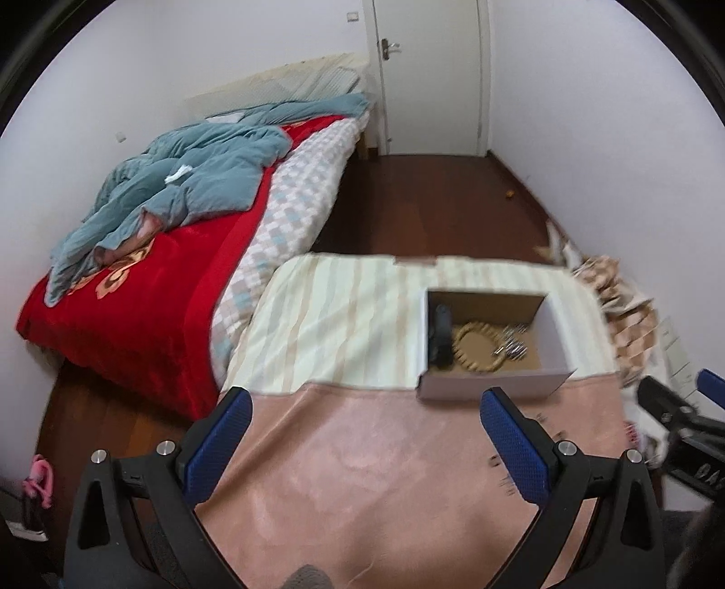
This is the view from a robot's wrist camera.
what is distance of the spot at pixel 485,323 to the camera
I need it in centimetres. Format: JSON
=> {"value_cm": 36.8}
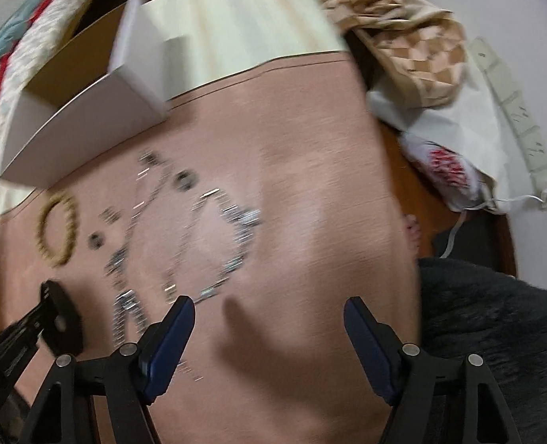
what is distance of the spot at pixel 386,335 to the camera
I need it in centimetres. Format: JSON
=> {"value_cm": 7.5}
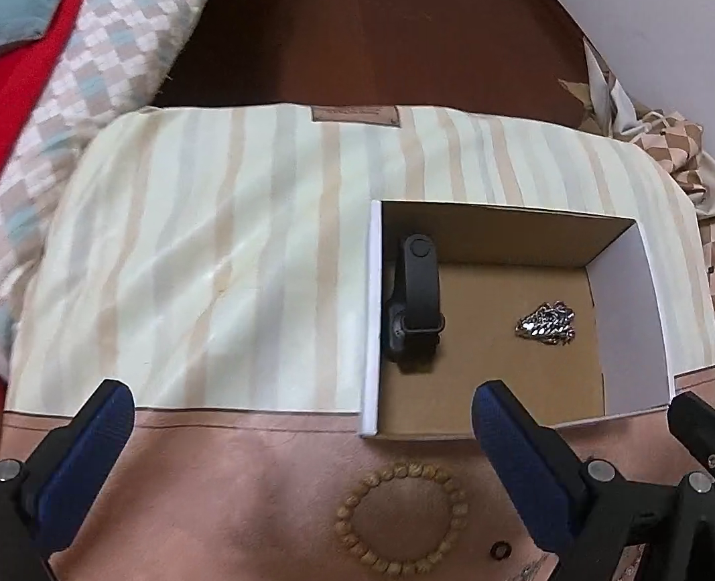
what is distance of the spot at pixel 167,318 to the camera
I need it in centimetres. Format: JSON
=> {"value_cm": 24.7}
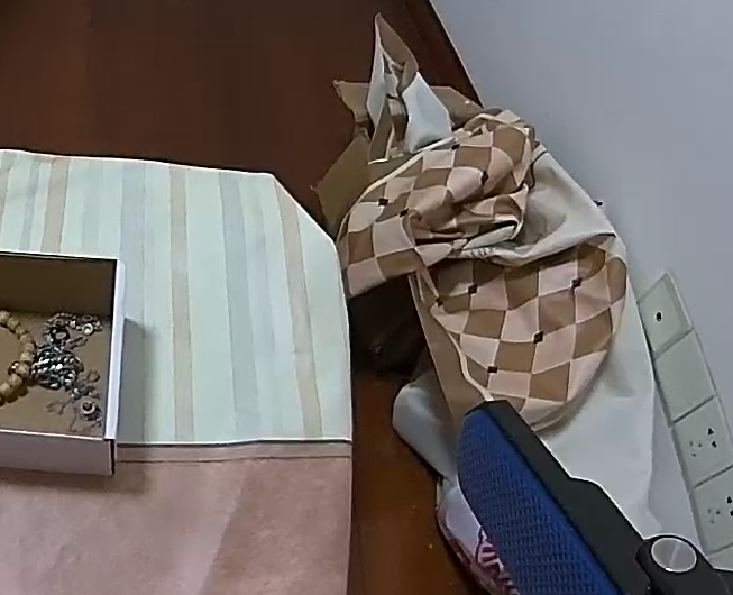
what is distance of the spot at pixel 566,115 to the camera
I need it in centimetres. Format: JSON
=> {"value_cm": 104.1}
